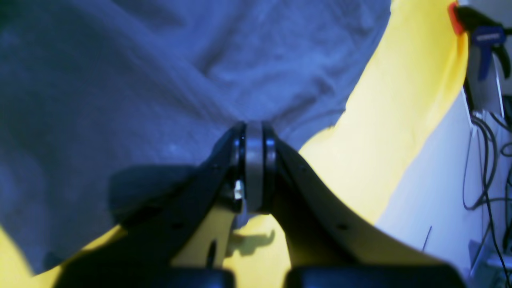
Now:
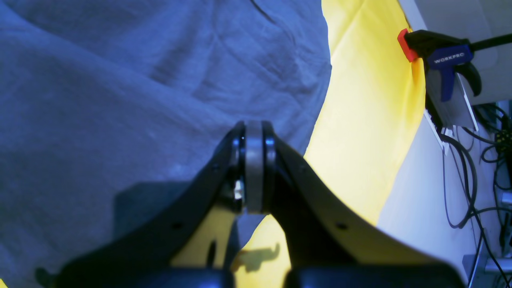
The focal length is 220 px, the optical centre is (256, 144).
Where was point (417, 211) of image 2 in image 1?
[436, 180]
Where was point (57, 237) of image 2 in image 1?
[166, 101]
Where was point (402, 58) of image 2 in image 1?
[449, 30]
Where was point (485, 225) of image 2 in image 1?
[494, 214]
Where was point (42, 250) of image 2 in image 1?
[155, 108]
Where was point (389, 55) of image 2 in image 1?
[438, 24]
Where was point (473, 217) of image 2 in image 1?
[484, 204]
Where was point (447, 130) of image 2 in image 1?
[477, 113]
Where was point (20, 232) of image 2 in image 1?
[142, 88]
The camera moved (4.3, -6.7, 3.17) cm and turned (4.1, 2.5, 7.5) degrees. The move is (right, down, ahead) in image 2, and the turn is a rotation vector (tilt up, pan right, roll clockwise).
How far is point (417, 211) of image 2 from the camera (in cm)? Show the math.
Same point in image 1: (436, 180)
Lens distortion: small
Without the rotation = (436, 180) rotated by (-4.1, -2.5, -7.5) degrees = (426, 172)
Parallax in y = 172 - 211 = -39 px
Pixels from centre = 172 - 144 = 28 px
Depth = (focal length × move down - pixels from centre × move ahead) / parallax = (220 × (-6.7) - 28 × 3.17) / (-39) = (-1474 - 88.76) / (-39) = -1562.76 / (-39) = 40.1 cm
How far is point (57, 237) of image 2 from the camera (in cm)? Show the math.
Same point in image 1: (166, 101)
Lens distortion: small
Without the rotation = (166, 101) rotated by (-4.1, -2.5, -7.5) degrees = (152, 129)
Parallax in y = 129 - 237 = -108 px
Pixels from centre = 129 - 144 = -15 px
Depth = (focal length × move down - pixels from centre × move ahead) / parallax = (220 × (-6.7) - (-15) × 3.17) / (-108) = (-1474 - (-47.55)) / (-108) = -1426.45 / (-108) = 13.2 cm
